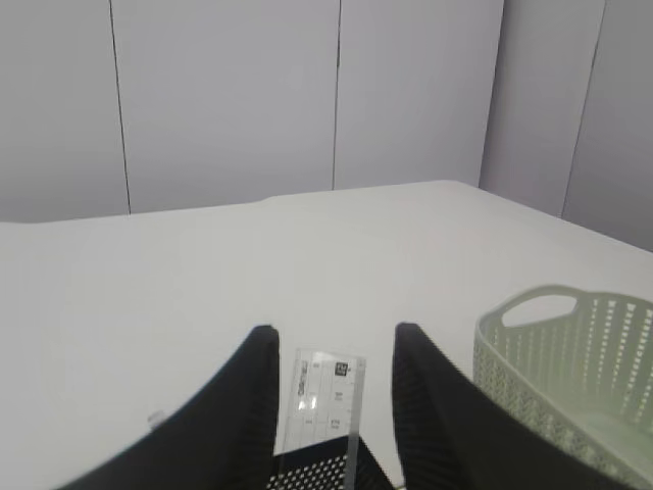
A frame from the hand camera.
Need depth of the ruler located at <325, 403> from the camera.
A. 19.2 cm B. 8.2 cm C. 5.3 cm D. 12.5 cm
A. 19.2 cm
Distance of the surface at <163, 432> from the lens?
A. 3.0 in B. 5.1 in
A. 3.0 in
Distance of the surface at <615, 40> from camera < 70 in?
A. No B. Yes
B. Yes
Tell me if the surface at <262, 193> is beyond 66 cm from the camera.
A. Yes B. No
A. Yes
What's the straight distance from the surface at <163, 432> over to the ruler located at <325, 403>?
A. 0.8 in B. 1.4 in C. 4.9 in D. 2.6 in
C. 4.9 in
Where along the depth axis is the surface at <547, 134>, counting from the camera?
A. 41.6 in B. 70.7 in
A. 41.6 in
